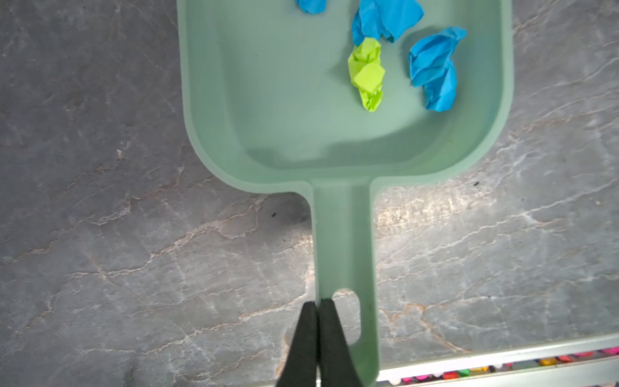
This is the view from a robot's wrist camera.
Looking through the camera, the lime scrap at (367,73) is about 114 millimeters away.
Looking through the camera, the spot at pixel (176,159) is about 144 millimeters away.
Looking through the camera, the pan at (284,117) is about 127 millimeters away.
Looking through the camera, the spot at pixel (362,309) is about 96 millimeters away.
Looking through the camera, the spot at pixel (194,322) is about 175 millimeters away.
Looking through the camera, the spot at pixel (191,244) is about 158 millimeters away.
